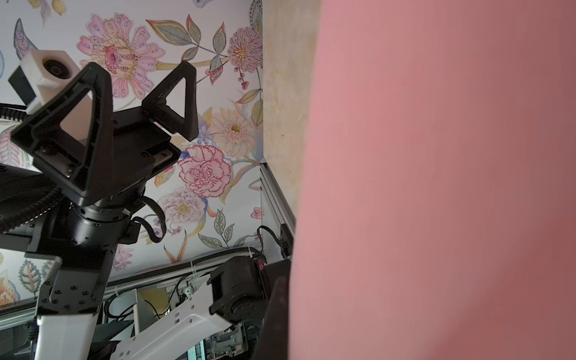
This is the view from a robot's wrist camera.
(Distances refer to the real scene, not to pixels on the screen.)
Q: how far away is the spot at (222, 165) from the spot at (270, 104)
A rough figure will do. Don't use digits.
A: ten inches
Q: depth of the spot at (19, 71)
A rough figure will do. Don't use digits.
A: eight inches
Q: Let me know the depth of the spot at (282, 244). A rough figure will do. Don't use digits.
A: twenty inches
